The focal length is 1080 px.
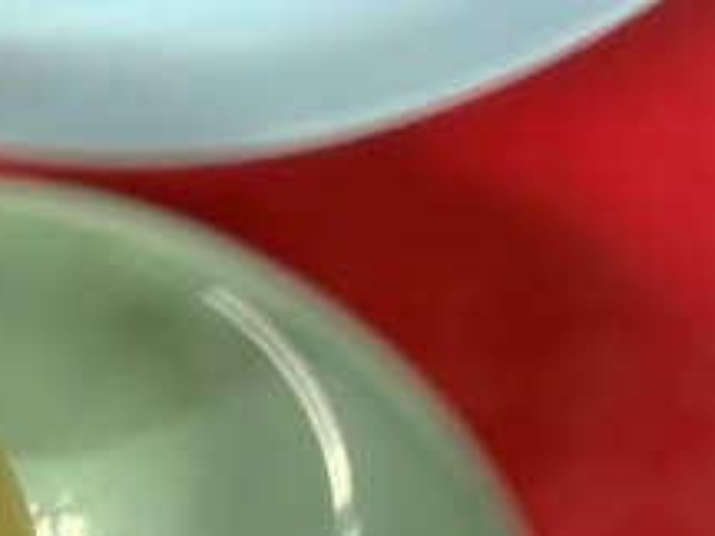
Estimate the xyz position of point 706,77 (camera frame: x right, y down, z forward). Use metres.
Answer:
(0.039, -0.022, 0.142)

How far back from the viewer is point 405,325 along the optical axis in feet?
0.487

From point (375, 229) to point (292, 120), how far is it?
2.5cm

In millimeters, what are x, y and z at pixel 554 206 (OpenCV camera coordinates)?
(23, -7, 145)

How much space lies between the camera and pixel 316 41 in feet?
0.430

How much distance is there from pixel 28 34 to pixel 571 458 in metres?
0.092

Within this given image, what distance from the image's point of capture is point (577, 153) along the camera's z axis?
5.64 inches

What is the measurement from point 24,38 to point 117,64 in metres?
0.012

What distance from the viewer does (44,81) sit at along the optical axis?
127mm

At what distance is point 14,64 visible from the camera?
0.128 meters

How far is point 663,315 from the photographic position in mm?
151

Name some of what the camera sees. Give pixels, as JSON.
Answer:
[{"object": "mint bowl", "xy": [349, 481]}]

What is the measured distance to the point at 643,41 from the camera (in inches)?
5.52

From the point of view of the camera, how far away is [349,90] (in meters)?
0.126
